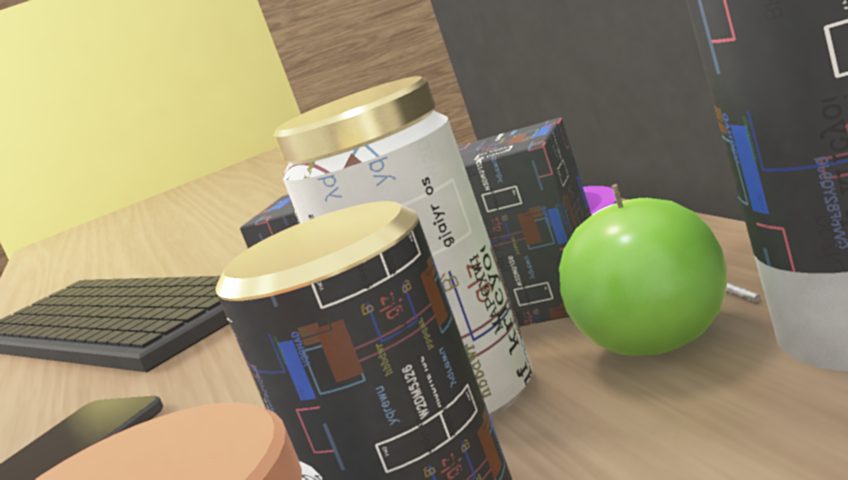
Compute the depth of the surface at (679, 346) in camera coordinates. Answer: The camera is 0.407 metres from the surface at (679, 346).
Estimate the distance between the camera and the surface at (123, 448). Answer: About 0.244 metres.
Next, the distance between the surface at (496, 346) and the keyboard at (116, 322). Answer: 0.435 metres
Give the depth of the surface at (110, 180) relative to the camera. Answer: Depth: 1.561 metres.
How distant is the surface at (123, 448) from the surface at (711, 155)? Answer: Estimated: 0.961 metres.
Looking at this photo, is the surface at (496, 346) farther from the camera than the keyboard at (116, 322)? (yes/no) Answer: no
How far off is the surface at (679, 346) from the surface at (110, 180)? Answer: About 1.316 metres, straight-line.
